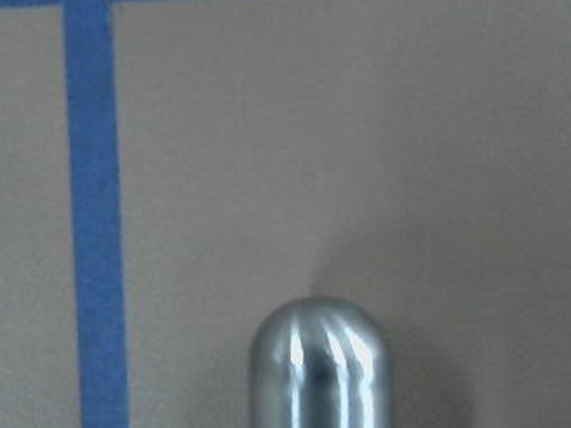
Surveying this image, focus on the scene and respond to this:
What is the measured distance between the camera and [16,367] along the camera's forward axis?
6.36 inches

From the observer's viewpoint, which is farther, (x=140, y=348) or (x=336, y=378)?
(x=140, y=348)

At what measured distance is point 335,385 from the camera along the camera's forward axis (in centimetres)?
13.7

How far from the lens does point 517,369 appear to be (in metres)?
0.15

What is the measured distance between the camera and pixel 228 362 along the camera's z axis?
0.515 feet

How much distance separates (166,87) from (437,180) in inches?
2.12

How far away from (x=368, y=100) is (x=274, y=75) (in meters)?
0.02

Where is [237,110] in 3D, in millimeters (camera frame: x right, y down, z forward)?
(-9, -20, 153)

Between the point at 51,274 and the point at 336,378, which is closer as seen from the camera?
the point at 336,378

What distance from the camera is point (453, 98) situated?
14.8 cm

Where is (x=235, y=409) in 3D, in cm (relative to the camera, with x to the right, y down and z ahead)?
(-1.0, 3.8, 15.8)

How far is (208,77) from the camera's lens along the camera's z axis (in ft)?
0.50

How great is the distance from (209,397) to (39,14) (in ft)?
0.27

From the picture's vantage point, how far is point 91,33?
154 mm

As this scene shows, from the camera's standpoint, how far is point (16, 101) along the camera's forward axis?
15.7cm

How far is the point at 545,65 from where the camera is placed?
146 mm

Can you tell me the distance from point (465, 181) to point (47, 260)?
0.08 m

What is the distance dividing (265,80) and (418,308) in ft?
0.17

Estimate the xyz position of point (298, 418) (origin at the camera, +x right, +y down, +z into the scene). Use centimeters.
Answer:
(0.2, 3.5, 13.7)

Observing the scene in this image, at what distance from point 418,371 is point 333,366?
23 mm
